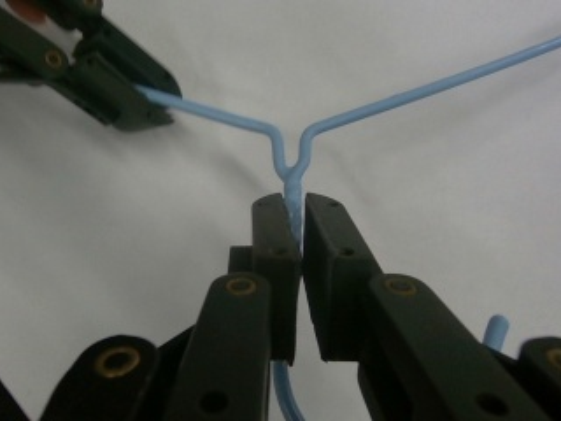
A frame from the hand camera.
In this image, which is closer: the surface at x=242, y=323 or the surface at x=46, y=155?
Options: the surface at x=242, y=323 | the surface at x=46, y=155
the surface at x=242, y=323
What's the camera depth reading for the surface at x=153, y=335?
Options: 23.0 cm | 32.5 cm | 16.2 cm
16.2 cm
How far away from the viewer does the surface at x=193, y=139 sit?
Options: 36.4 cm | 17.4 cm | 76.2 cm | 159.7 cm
17.4 cm
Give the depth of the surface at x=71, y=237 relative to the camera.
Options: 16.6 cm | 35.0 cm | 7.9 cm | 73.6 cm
16.6 cm
